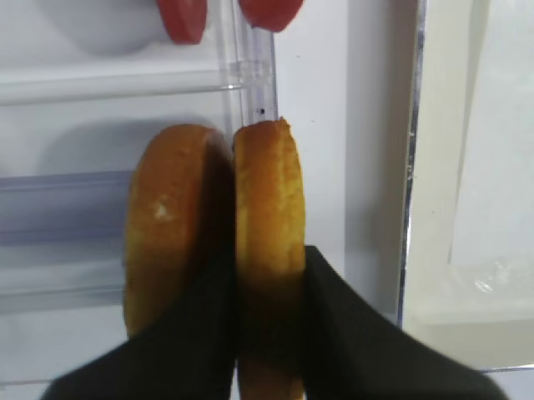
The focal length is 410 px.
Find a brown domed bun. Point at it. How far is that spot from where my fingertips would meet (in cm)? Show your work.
Where the fingertips would meet: pixel (271, 275), depth ≈ 12.1 cm
Brown domed bun: pixel (271, 218), depth ≈ 9.8 cm
Ahead = object depth - fingertip depth = 9.8 - 12.1 = -2.3 cm
Right of the fingertips ≈ 0.0 cm
Down from the fingertips ≈ -1.9 cm
Total distance = sqrt(ahead^2 + right^2 + down^2) = sqrt((-2.3)^2 + 0.0^2 + (-1.9)^2) = 3.0 cm
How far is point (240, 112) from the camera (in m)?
0.19
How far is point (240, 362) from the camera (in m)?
0.10
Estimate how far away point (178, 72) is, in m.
0.18
